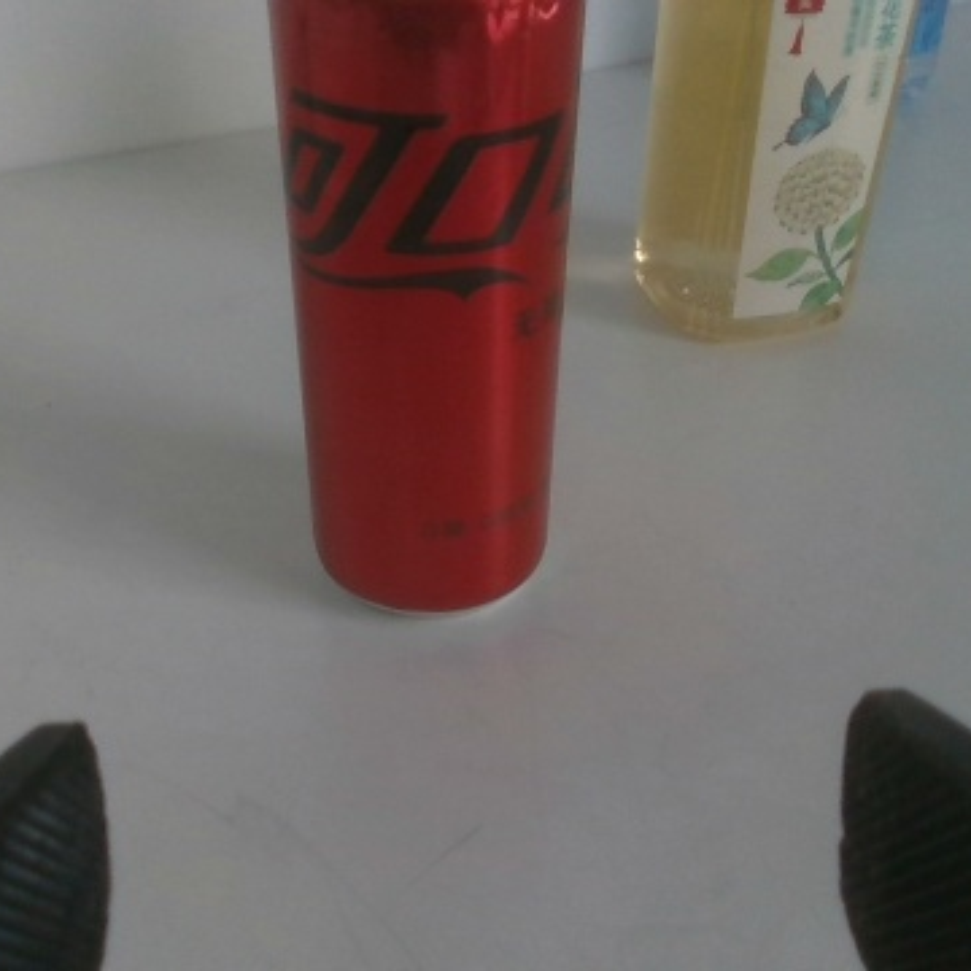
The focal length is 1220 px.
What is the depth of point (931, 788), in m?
0.098
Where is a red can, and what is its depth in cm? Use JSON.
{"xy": [427, 298], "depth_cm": 22.1}
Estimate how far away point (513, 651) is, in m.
0.279
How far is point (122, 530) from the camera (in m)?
0.315
